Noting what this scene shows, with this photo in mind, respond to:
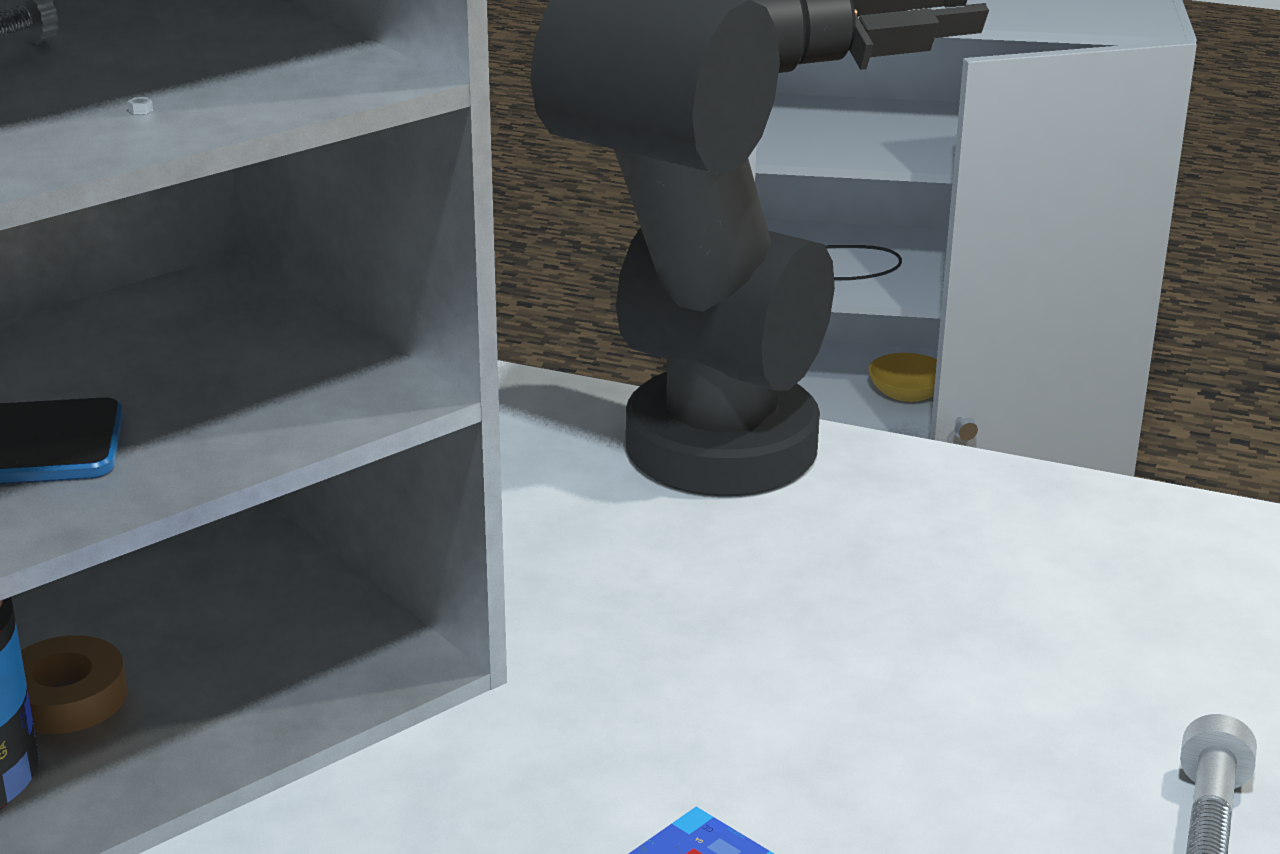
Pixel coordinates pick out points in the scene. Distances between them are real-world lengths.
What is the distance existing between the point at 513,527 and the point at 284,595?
16.2 centimetres

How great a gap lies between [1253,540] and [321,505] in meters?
0.586

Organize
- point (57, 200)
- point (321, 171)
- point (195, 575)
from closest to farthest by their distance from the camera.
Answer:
point (57, 200) < point (321, 171) < point (195, 575)

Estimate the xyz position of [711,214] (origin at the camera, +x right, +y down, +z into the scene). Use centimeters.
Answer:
(4.3, -12.7, 121.2)

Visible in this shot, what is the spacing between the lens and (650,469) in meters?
1.337

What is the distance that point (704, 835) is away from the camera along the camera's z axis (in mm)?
1001

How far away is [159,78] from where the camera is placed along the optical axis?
3.181ft

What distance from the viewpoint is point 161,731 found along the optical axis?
3.559 ft

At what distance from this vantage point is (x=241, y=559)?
4.049 feet

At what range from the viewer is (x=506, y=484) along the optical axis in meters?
1.337

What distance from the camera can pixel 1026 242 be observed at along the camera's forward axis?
229.9cm

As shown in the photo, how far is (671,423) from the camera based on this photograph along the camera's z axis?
1.339 metres

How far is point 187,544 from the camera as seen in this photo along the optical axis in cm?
124.9

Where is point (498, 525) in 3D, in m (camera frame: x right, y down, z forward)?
(-0.076, 0.053, 1.092)

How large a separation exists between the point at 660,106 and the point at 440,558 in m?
0.280

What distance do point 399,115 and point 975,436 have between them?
1.559 metres

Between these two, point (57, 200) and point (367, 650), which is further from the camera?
point (367, 650)

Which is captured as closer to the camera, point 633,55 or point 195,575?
point 633,55

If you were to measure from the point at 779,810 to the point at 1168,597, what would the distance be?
0.319m

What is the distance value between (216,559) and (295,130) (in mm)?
400

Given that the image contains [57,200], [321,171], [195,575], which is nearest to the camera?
[57,200]

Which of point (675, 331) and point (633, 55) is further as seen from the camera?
point (675, 331)

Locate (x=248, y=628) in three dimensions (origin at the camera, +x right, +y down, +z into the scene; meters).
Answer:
(-0.226, 0.117, 1.170)
